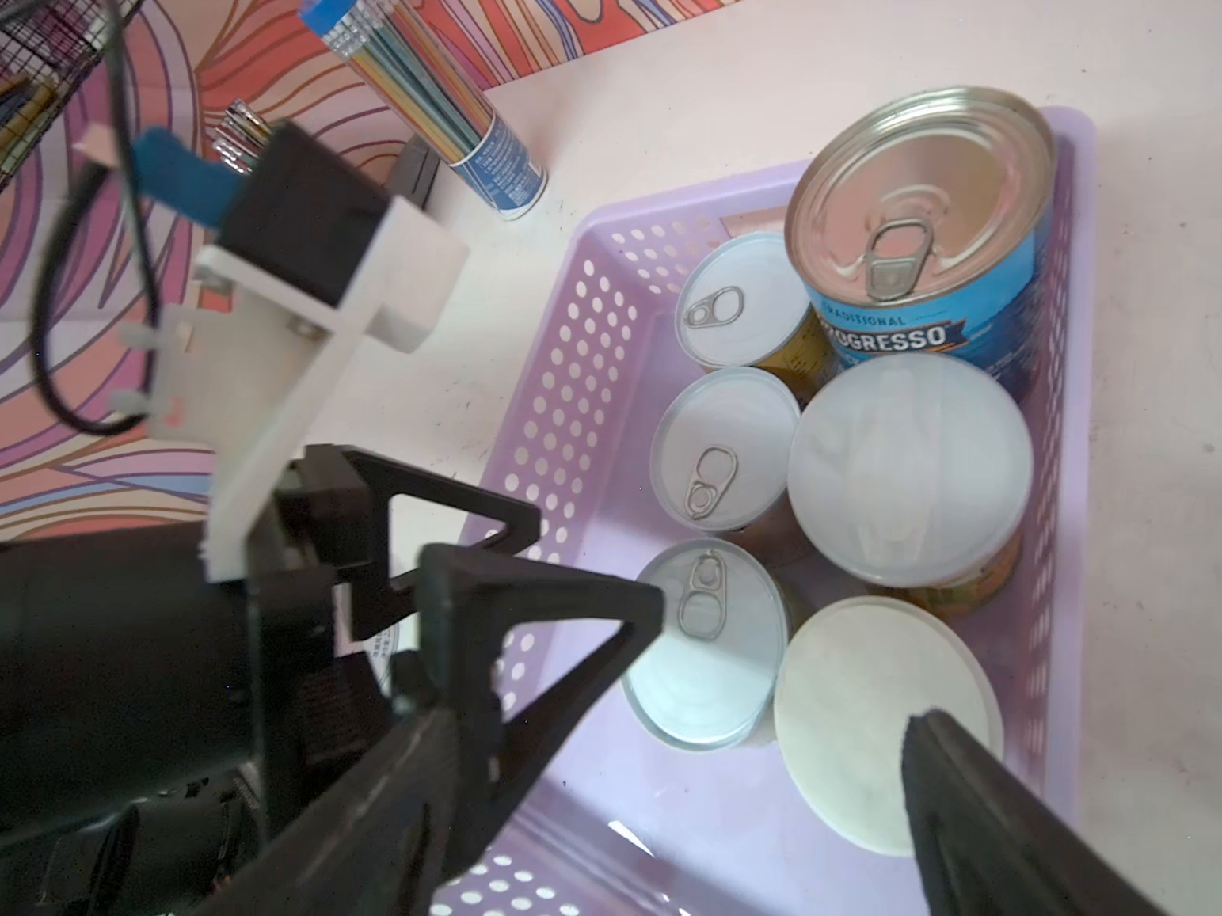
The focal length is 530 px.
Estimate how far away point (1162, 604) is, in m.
0.20
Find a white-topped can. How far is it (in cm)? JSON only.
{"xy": [912, 438], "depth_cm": 17.7}
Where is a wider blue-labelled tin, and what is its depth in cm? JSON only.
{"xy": [923, 198], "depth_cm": 18.5}
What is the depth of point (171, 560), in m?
0.12
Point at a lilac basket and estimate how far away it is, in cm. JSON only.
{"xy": [648, 828], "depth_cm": 25.5}
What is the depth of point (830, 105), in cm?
39.0
